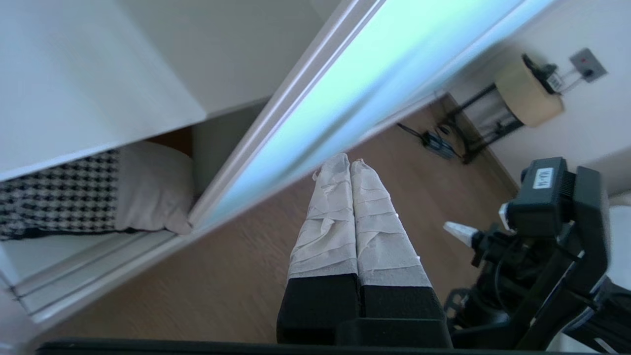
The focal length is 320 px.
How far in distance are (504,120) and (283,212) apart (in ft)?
5.68

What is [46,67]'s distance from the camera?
408 millimetres

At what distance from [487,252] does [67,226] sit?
88.3 cm

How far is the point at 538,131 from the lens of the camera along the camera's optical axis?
2.07 m

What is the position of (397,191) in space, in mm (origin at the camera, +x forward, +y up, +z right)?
(1640, -48, 415)

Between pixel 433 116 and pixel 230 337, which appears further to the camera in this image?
pixel 433 116

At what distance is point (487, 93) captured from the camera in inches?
82.04

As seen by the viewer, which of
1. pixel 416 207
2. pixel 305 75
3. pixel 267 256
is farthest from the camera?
pixel 416 207

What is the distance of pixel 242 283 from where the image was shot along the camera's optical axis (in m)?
1.00

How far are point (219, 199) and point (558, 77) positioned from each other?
2046mm

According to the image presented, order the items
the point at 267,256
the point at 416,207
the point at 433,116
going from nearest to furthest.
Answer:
1. the point at 267,256
2. the point at 416,207
3. the point at 433,116

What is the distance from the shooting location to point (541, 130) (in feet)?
6.74

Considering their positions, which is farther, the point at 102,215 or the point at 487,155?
the point at 487,155

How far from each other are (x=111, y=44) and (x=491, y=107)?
88.41 inches

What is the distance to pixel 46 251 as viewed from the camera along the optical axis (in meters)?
0.71

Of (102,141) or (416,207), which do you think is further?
(416,207)

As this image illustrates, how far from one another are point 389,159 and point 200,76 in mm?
1320

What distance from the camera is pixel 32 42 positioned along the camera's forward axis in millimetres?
412

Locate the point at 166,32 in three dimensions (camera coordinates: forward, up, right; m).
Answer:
(0.545, 0.256, -0.255)

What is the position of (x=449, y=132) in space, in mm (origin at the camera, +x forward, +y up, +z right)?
(2181, 339, 911)

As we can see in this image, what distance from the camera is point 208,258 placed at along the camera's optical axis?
97.7 centimetres

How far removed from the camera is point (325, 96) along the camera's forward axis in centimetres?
46.8

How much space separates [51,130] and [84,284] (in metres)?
0.50
